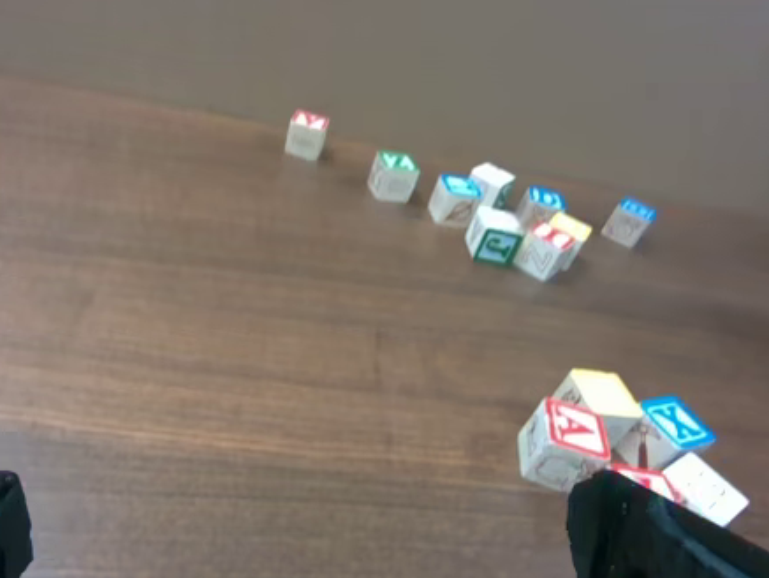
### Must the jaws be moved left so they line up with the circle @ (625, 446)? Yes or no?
No.

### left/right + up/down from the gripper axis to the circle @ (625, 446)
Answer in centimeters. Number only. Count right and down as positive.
[16.2, 12.5]

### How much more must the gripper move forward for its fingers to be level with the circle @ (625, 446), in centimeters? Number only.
15.9

